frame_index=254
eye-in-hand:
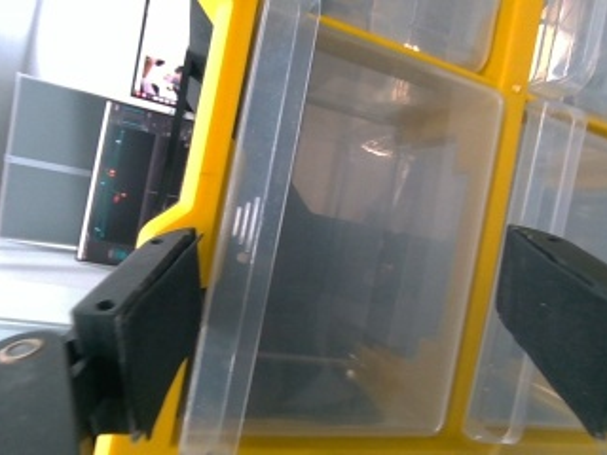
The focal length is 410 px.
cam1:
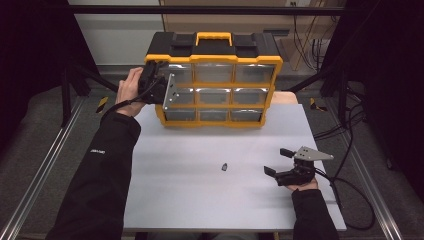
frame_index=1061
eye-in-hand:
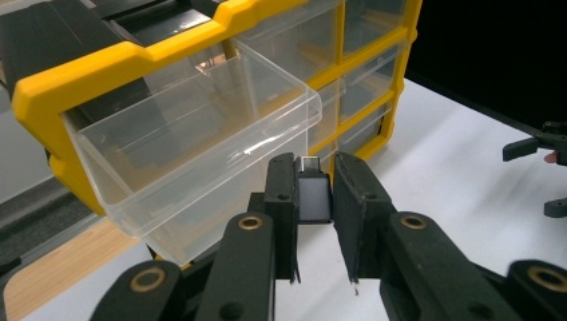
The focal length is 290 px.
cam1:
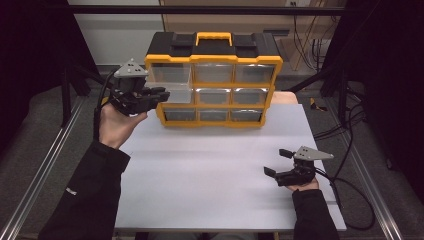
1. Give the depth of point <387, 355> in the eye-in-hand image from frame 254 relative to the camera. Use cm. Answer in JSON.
{"value_cm": 12.8}
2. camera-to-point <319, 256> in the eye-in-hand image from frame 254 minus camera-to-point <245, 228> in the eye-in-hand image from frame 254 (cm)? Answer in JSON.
{"value_cm": 2.2}
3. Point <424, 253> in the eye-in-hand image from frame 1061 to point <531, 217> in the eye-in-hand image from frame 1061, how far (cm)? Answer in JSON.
{"value_cm": 47.7}
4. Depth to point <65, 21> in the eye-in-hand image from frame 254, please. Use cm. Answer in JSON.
{"value_cm": 309.4}
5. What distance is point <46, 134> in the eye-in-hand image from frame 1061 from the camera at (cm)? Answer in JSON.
{"value_cm": 15.8}
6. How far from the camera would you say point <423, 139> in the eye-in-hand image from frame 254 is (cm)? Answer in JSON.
{"value_cm": 13.0}
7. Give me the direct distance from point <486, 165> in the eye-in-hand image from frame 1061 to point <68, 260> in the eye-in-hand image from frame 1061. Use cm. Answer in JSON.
{"value_cm": 67.9}
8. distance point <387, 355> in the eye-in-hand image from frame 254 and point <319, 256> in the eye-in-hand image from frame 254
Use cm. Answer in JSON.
{"value_cm": 3.8}
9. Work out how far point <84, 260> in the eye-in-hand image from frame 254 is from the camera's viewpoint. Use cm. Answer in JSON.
{"value_cm": 144.2}
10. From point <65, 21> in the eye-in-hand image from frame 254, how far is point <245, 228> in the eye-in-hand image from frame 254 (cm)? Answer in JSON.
{"value_cm": 382.1}
